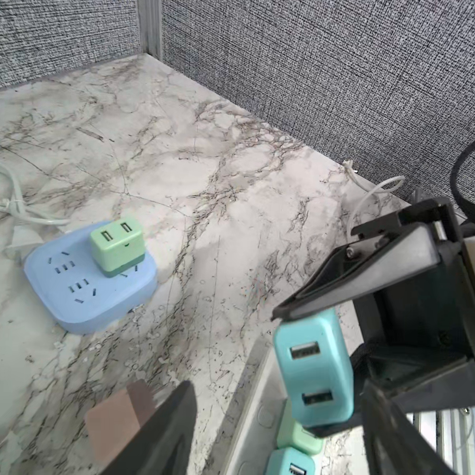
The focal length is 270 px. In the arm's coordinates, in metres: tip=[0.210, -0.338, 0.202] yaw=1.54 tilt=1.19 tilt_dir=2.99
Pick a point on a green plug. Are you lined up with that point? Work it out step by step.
Green plug: pixel (116, 240)
Where the gripper would land if lowered vertically: (211, 452)
Offset right in the image ≈ -0.116 m
Offset up in the image ≈ 0.138 m
Image right, in the arm's axes = (cos(yaw), sin(yaw)) = (cos(1.54), sin(1.54)) = (0.031, 1.000)
Image up, in the arm's axes = (-sin(yaw), cos(yaw)) = (-1.000, 0.031)
Move = offset right * image right + offset up * image up = -0.116 * (0.031, 1.000) + 0.138 * (-1.000, 0.031) = (-0.142, -0.112) m
Goal = tip + move = (0.210, -0.338) + (-0.142, -0.112) = (0.068, -0.450) m
Distance to move = sqrt((-0.142)^2 + (-0.112)^2) = 0.181 m
Lined up (within 0.02 m)? 0.181 >= 0.02, so no
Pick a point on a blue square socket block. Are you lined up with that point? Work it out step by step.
Blue square socket block: pixel (87, 299)
Where the gripper would land if lowered vertically: (211, 452)
Offset right in the image ≈ -0.135 m
Offset up in the image ≈ 0.104 m
Image right, in the arm's axes = (cos(yaw), sin(yaw)) = (cos(1.54), sin(1.54)) = (0.031, 1.000)
Image up, in the arm's axes = (-sin(yaw), cos(yaw)) = (-1.000, 0.031)
Move = offset right * image right + offset up * image up = -0.135 * (0.031, 1.000) + 0.104 * (-1.000, 0.031) = (-0.108, -0.132) m
Goal = tip + move = (0.210, -0.338) + (-0.108, -0.132) = (0.102, -0.470) m
Distance to move = sqrt((-0.108)^2 + (-0.132)^2) = 0.171 m
Lined up (within 0.02 m)? 0.171 >= 0.02, so no
